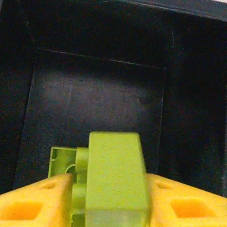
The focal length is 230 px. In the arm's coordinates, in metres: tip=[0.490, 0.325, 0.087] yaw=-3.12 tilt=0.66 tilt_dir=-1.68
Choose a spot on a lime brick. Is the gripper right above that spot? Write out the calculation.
Lime brick: pixel (114, 180)
Where the gripper would land: (106, 185)
Gap right in the image ≈ 0.000 m
Gap up in the image ≈ 0.005 m
Image right, in the arm's axes = (cos(yaw), sin(yaw)) = (cos(-3.12), sin(-3.12)) = (-1.000, -0.022)
Image up, in the arm's axes = (-sin(yaw), cos(yaw)) = (0.022, -1.000)
Move = gap right · image right + gap up · image up = 0.000 · (-1.000, -0.022) + 0.005 · (0.022, -1.000) = (0.000, -0.005) m
Target = tip + move = (0.490, 0.325) + (0.000, -0.005) = (0.490, 0.320) m
Distance to move = √(0.000² + (-0.005)²) = 0.005 m
Lined up (within 0.02 m)? 0.005 < 0.02, so yes
